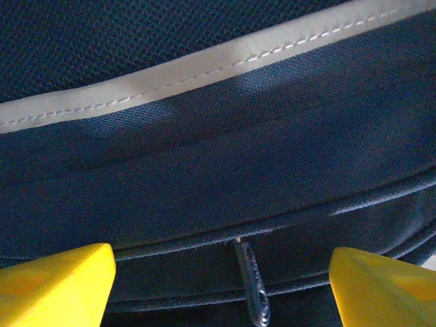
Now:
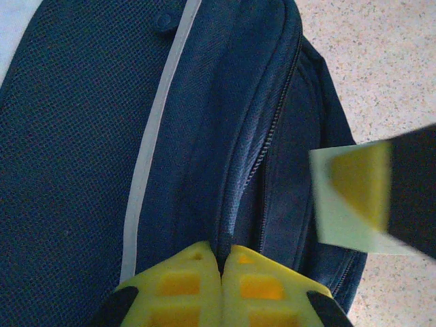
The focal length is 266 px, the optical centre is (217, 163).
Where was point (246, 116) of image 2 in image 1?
moved
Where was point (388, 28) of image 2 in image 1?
out of view
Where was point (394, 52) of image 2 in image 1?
out of view
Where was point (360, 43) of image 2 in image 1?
out of view
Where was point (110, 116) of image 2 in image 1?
out of view
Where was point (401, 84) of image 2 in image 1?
out of view
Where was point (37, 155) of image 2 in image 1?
out of view
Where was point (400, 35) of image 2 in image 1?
out of view
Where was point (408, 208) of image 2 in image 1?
moved
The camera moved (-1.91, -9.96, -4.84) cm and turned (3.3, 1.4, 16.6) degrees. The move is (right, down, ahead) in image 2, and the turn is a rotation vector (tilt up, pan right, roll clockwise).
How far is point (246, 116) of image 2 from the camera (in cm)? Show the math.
Match in image 1: it moved, so can't triangulate
Estimated depth ≈ 8.8 cm
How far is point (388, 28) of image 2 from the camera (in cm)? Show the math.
Match in image 1: out of view, so can't triangulate
Estimated depth ≈ 30.1 cm
